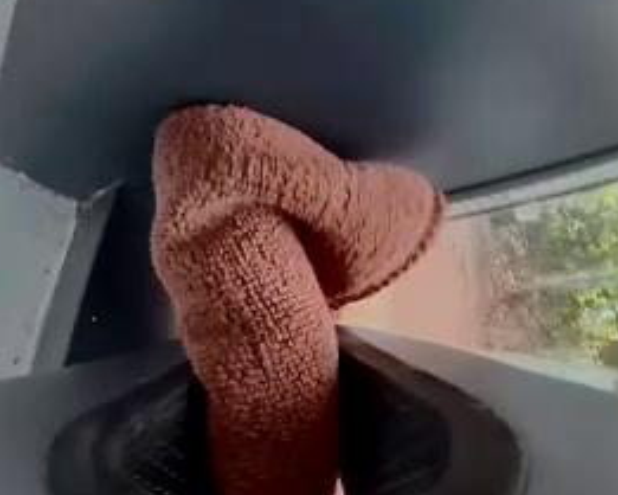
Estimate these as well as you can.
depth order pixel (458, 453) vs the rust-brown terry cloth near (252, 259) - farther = rust-brown terry cloth near (252, 259)
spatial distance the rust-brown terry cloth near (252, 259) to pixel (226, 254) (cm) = 0.6
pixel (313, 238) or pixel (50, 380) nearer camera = pixel (50, 380)
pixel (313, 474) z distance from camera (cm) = 8.9
